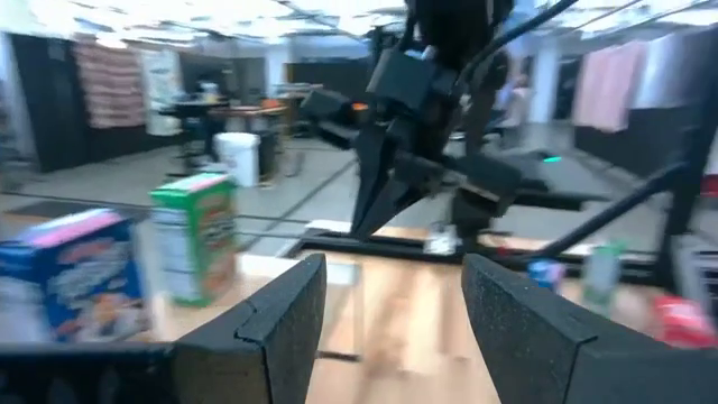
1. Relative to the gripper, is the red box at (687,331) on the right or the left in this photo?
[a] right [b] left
a
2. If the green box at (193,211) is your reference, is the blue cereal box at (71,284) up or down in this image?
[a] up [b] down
b
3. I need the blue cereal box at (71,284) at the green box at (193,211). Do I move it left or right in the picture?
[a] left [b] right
b
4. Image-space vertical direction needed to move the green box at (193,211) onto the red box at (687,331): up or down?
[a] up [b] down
b
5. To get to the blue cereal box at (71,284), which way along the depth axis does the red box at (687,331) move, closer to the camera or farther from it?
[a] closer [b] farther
a
